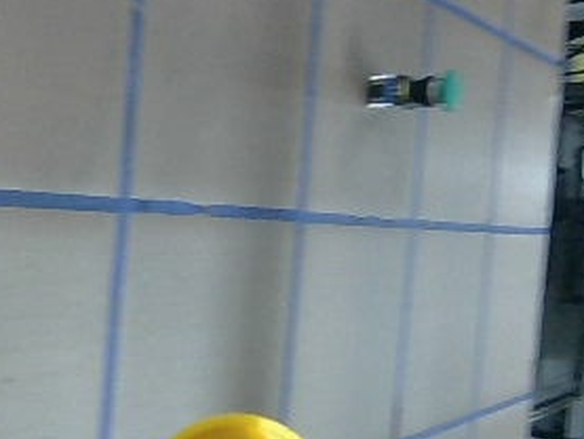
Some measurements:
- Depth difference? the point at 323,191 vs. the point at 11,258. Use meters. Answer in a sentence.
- Taking the point at 11,258 as the reference, the point at 323,191 is farther away by 0.327 m.
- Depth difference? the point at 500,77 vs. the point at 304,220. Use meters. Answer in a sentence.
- Taking the point at 304,220 as the reference, the point at 500,77 is farther away by 0.405 m.
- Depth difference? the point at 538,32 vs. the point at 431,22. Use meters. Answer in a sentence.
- Taking the point at 431,22 as the reference, the point at 538,32 is farther away by 0.324 m.
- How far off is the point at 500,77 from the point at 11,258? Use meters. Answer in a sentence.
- Going straight from the point at 11,258 to the point at 500,77 covers 0.851 m.
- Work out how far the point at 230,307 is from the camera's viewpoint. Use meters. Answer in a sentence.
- Relative to the camera, the point at 230,307 sits at a depth of 0.781 m.
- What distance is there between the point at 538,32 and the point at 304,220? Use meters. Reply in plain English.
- Straight-line distance, the point at 538,32 to the point at 304,220: 0.670 m.
